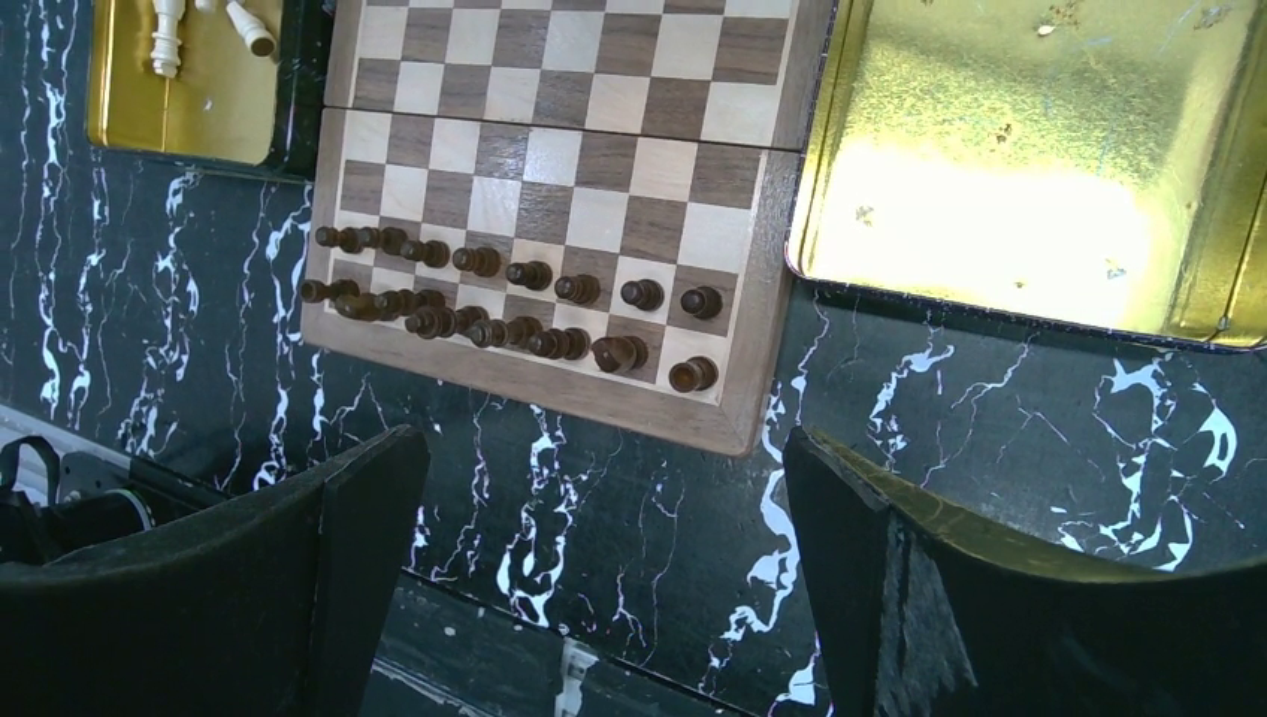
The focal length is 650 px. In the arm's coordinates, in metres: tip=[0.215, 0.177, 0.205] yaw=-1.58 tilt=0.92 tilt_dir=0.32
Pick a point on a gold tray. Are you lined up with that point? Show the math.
Gold tray: pixel (1036, 163)
Going straight down, the gripper lands at: (752, 395)
Error right in the picture ~ 0.118 m
Error up in the picture ~ 0.100 m
Picture right, in the arm's axes = (cos(yaw), sin(yaw)) = (cos(-1.58), sin(-1.58)) = (-0.009, -1.000)
Picture up, in the arm's axes = (-sin(yaw), cos(yaw)) = (1.000, -0.009)
Move = error right * picture right + error up * picture up = 0.118 * (-0.009, -1.000) + 0.100 * (1.000, -0.009) = (0.099, -0.119) m
Target = tip + move = (0.215, 0.177) + (0.099, -0.119) = (0.314, 0.058) m
Length of the move = sqrt(0.099**2 + (-0.119)**2) = 0.155 m
Lined up (within 0.02 m)? 0.155 >= 0.02, so no
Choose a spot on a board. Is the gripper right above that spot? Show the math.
Board: pixel (631, 205)
Going straight down, the gripper lands at: (752, 395)
Error right in the picture ~ -0.059 m
Error up in the picture ~ 0.092 m
Picture right, in the arm's axes = (cos(yaw), sin(yaw)) = (cos(-1.58), sin(-1.58)) = (-0.009, -1.000)
Picture up, in the arm's axes = (-sin(yaw), cos(yaw)) = (1.000, -0.009)
Move = error right * picture right + error up * picture up = -0.059 * (-0.009, -1.000) + 0.092 * (1.000, -0.009) = (0.093, 0.058) m
Target = tip + move = (0.215, 0.177) + (0.093, 0.058) = (0.308, 0.235) m
Length of the move = sqrt(0.093**2 + 0.058**2) = 0.110 m
Lined up (within 0.02 m)? 0.110 >= 0.02, so no
